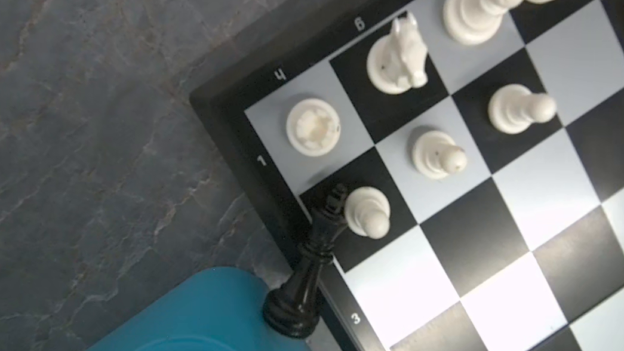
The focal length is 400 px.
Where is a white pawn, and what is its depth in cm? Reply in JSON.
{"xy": [518, 107], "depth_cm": 13.2}
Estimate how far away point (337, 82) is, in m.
0.14
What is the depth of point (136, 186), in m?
0.15
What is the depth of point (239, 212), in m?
0.15
